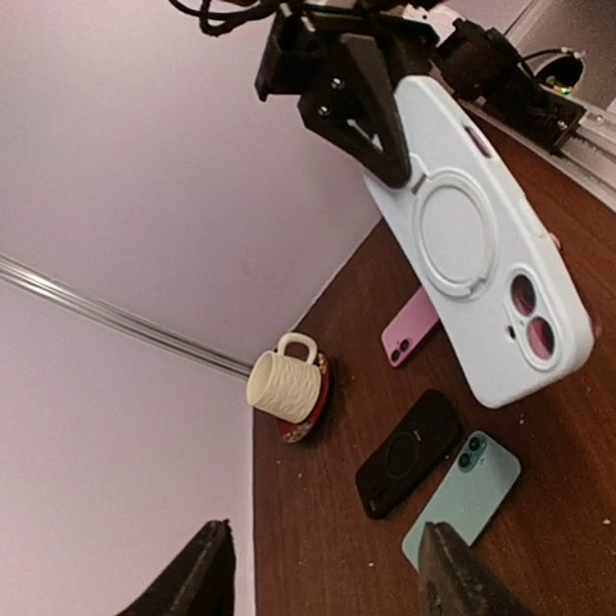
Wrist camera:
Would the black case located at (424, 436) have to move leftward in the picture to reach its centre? Yes
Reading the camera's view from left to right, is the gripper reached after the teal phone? No
